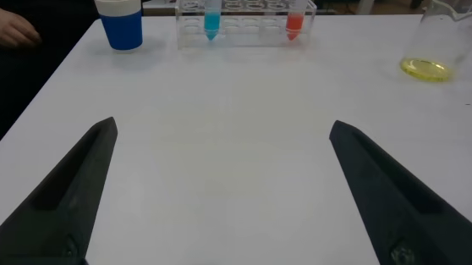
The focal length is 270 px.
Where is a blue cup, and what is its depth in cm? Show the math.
Pixel: (118, 19)
Endpoints: (102, 21), (140, 19)
Apparent size = √((140 - 102)² + (21 - 19)²) = 38 px
Real size ≈ 6.3 cm
Distance = focal length × real size / apparent size = 270 × 6.3 / 38 = 44.8 cm
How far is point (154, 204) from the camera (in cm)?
26.6
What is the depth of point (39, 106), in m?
0.380
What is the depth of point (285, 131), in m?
0.340
